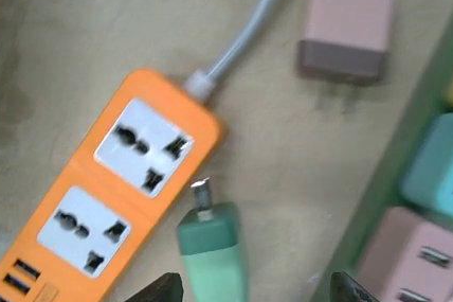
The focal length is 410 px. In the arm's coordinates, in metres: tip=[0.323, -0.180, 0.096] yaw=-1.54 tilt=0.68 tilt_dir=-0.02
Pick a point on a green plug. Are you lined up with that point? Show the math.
Green plug: pixel (207, 232)
Going straight down, the gripper lands at: (255, 234)
Error right in the image ≈ -0.021 m
Error up in the image ≈ 0.010 m
Image right, in the arm's axes = (cos(yaw), sin(yaw)) = (cos(-1.54), sin(-1.54)) = (0.031, -1.000)
Image up, in the arm's axes = (-sin(yaw), cos(yaw)) = (1.000, 0.031)
Move = error right × image right + error up × image up = -0.021 × (0.031, -1.000) + 0.010 × (1.000, 0.031) = (0.009, 0.021) m
Goal = tip + move = (0.323, -0.180) + (0.009, 0.021) = (0.332, -0.159) m
Length of the move = √(0.009² + 0.021²) = 0.023 m
Lined up (within 0.02 m)? 0.023 ≥ 0.02, so no
